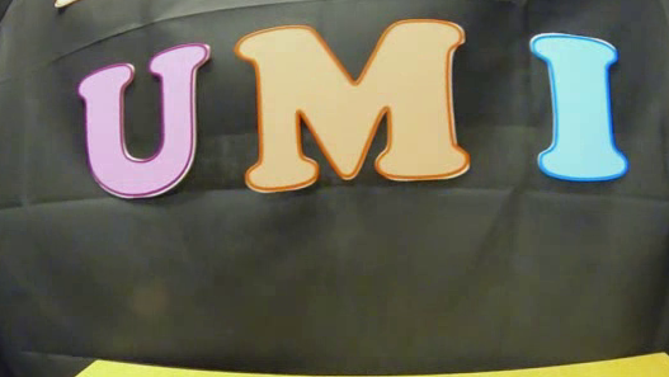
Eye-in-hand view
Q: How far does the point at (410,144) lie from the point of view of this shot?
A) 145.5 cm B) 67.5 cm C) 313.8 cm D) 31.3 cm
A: B
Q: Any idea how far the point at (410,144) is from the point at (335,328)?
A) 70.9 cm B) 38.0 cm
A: B
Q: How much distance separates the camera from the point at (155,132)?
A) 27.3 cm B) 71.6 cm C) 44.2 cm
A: B
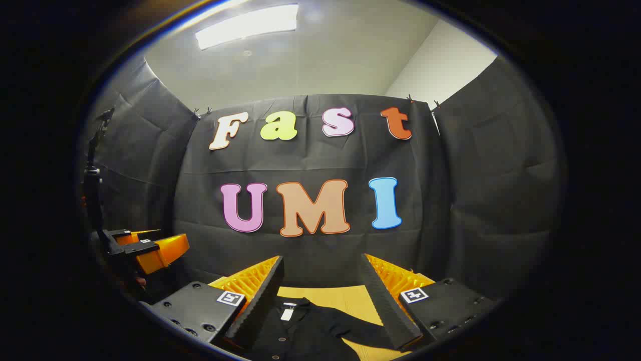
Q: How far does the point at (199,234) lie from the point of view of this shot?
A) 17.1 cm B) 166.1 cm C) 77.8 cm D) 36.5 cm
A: C
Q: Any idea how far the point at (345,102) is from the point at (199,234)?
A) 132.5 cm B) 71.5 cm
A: A
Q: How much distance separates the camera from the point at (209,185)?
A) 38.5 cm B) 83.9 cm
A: B
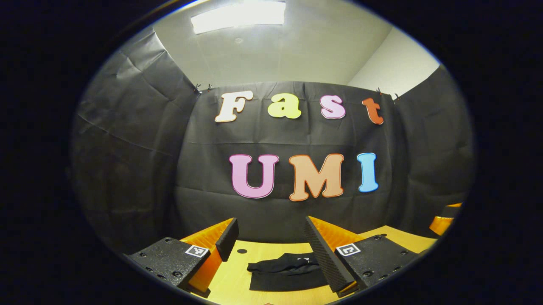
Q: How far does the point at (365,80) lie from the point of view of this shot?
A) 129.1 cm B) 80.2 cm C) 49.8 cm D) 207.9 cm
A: A
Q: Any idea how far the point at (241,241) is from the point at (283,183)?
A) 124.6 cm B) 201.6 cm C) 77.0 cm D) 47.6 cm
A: D
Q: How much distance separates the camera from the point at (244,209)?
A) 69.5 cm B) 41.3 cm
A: A
